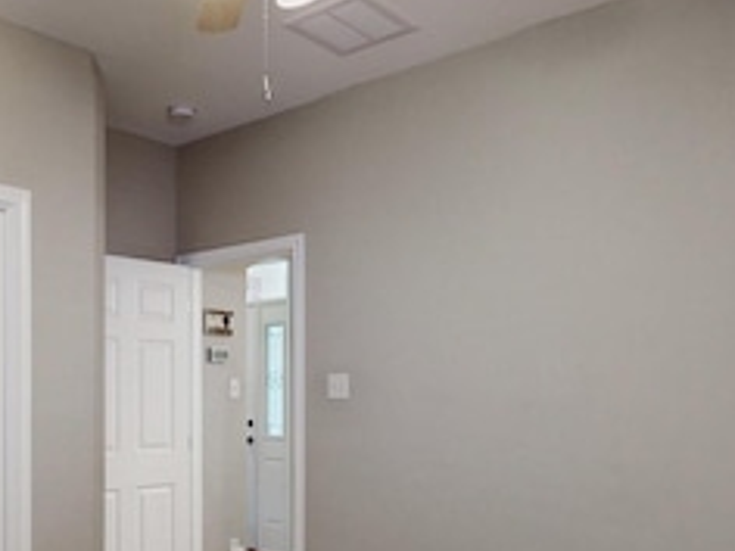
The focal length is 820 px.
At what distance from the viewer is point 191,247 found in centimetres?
463

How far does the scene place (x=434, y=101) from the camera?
3.79 metres

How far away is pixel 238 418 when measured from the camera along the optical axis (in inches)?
194

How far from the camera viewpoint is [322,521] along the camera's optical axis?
3.86 metres

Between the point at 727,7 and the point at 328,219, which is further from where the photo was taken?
the point at 328,219

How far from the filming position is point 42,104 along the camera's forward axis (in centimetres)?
330

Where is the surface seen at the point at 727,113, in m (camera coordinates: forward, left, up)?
(3.09, -1.18, 0.50)

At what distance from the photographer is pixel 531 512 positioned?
3268 millimetres

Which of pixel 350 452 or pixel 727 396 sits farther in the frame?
pixel 350 452

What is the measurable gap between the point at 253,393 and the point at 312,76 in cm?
361

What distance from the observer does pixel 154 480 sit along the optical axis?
4263mm

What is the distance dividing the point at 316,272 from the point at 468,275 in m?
0.82

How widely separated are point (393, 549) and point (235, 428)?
162 cm

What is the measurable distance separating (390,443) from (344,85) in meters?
1.67

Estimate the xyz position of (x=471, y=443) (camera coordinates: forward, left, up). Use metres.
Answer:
(3.46, -0.43, -0.73)

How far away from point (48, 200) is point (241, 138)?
55.8 inches

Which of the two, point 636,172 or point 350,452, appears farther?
point 350,452

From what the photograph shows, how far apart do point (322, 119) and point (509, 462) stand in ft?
6.17

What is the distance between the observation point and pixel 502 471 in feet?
11.0

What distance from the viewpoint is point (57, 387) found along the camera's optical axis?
3.18 metres

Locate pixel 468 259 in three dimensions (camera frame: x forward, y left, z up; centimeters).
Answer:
(360, -40, 3)
